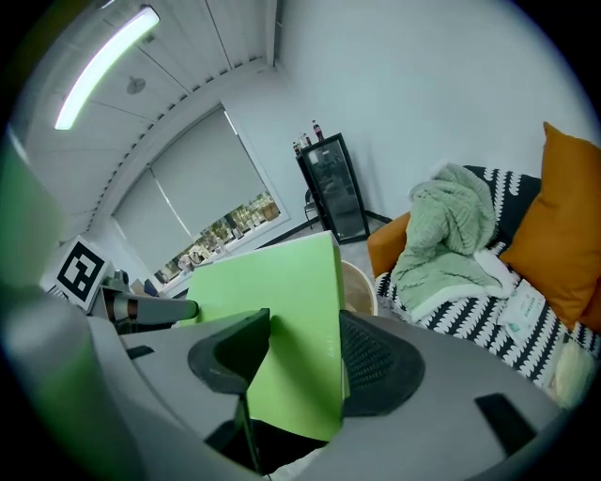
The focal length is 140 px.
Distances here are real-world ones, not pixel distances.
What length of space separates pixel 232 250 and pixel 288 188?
1492mm

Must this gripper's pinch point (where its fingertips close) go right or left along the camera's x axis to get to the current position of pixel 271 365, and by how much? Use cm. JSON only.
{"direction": "left", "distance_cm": 1.8}

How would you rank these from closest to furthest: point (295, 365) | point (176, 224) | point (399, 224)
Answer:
1. point (295, 365)
2. point (399, 224)
3. point (176, 224)

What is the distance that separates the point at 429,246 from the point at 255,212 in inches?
96.67

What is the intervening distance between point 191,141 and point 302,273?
306.8cm

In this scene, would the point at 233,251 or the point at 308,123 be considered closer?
the point at 308,123

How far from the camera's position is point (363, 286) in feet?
1.62

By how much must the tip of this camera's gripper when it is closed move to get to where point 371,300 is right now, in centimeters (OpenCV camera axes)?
(23.5, 14.0, 32.4)

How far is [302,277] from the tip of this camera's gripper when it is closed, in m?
0.03

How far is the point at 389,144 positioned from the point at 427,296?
3.659 ft

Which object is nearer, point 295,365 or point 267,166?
point 295,365

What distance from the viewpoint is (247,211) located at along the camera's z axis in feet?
7.84

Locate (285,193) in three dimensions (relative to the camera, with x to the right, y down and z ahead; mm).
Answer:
(-299, -795, 2233)

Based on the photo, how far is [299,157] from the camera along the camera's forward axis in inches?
55.55

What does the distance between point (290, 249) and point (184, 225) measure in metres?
3.11

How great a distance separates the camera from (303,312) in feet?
0.33

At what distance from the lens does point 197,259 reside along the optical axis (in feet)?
7.80

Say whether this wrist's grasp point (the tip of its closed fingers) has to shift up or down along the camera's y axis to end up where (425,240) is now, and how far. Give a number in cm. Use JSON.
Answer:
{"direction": "up", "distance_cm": 5.9}

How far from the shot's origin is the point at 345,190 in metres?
1.27

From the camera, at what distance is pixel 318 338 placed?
0.297 feet

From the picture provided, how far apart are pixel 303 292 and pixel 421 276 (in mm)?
537

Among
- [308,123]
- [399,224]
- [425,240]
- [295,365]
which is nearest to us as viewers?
[295,365]

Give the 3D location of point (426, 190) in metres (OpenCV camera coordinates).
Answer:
(0.503, -0.213, 0.449)

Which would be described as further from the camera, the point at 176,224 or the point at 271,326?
the point at 176,224

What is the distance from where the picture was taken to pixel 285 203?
2.29 metres

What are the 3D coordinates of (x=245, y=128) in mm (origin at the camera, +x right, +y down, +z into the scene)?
(-903, -1791, 1772)

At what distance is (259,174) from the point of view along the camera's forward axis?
2.09 metres
